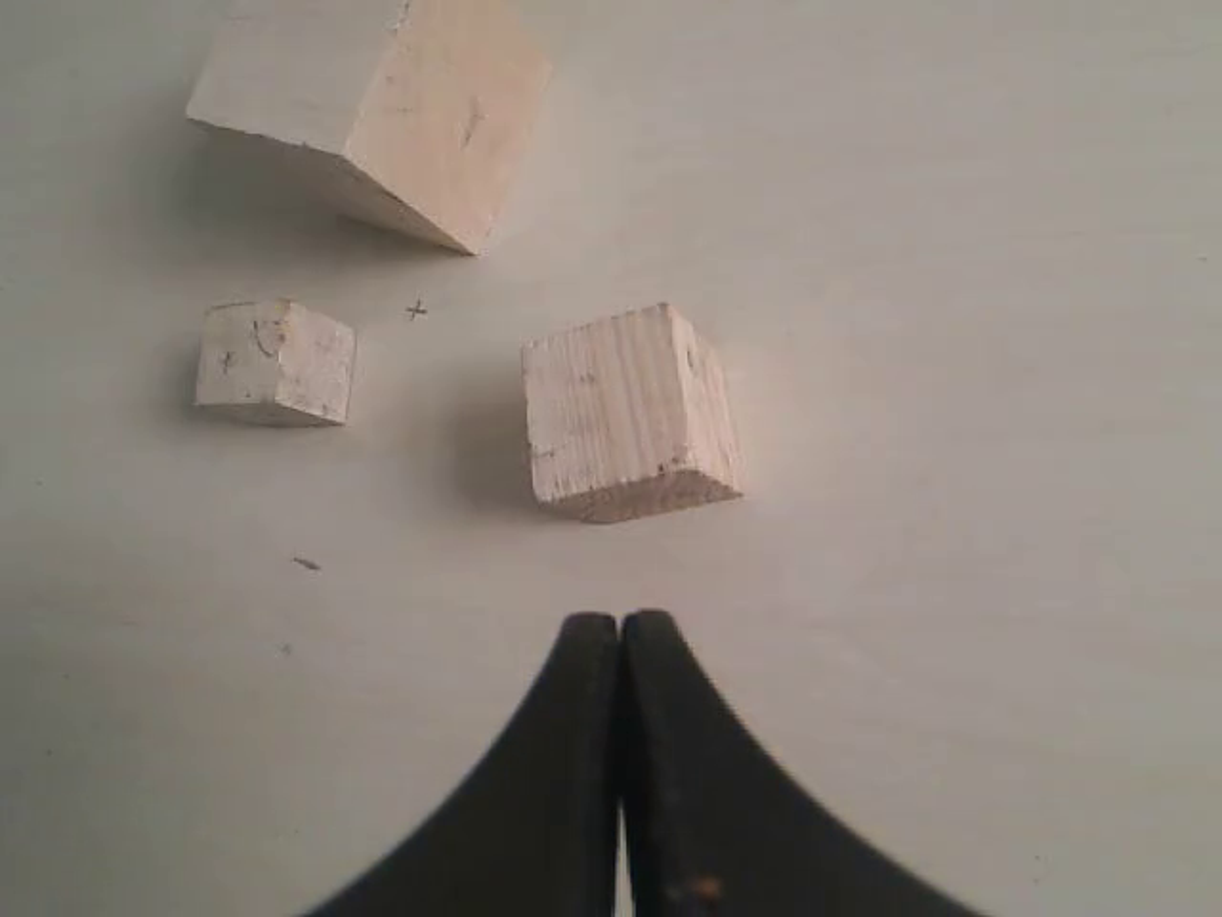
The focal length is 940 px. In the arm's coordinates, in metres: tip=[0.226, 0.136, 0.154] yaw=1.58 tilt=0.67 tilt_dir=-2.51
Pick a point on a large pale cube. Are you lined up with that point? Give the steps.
Large pale cube: pixel (631, 428)
Going straight down, the gripper lands at: (849, 637)
Error right in the image ≈ -0.052 m
Error up in the image ≈ 0.057 m
Image right, in the arm's axes = (cos(yaw), sin(yaw)) = (cos(1.58), sin(1.58)) = (-0.009, 1.000)
Image up, in the arm's axes = (-sin(yaw), cos(yaw)) = (-1.000, -0.009)
Move = error right × image right + error up × image up = -0.052 × (-0.009, 1.000) + 0.057 × (-1.000, -0.009) = (-0.057, -0.053) m
Target = tip + move = (0.226, 0.136) + (-0.057, -0.053) = (0.169, 0.083) m
Distance to move = √((-0.057)² + (-0.053)²) = 0.078 m
Lined up (within 0.02 m)? 0.078 ≥ 0.02, so no
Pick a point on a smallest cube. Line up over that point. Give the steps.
Smallest cube: pixel (277, 362)
Going straight down, the gripper lands at: (849, 637)
Error right in the image ≈ -0.197 m
Error up in the image ≈ 0.092 m
Image right, in the arm's axes = (cos(yaw), sin(yaw)) = (cos(1.58), sin(1.58)) = (-0.009, 1.000)
Image up, in the arm's axes = (-sin(yaw), cos(yaw)) = (-1.000, -0.009)
Move = error right × image right + error up × image up = -0.197 × (-0.009, 1.000) + 0.092 × (-1.000, -0.009) = (-0.090, -0.198) m
Target = tip + move = (0.226, 0.136) + (-0.090, -0.198) = (0.136, -0.062) m
Distance to move = √((-0.090)² + (-0.198)²) = 0.217 m
Already lined up (within 0.02 m)? 0.217 ≥ 0.02, so no
